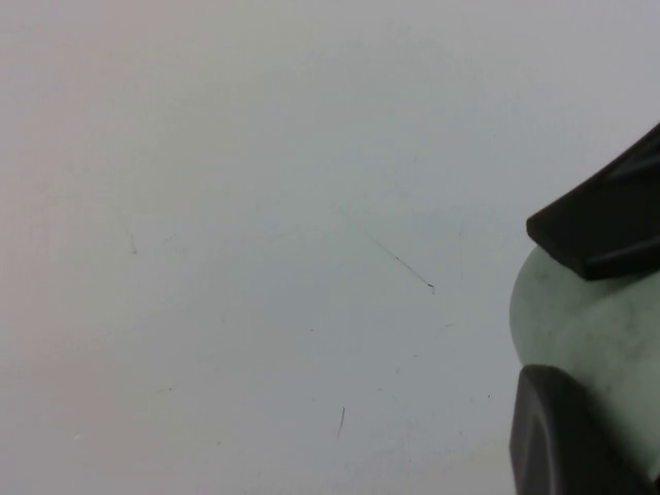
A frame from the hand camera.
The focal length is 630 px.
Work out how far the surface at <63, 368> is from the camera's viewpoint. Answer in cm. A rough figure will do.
around 49cm
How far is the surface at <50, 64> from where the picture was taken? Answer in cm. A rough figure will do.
around 44cm
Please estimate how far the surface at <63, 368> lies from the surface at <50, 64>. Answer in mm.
around 225mm
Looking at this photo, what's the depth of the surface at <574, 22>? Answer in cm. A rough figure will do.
around 50cm
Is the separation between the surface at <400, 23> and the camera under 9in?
nope
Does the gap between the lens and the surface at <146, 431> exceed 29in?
nope
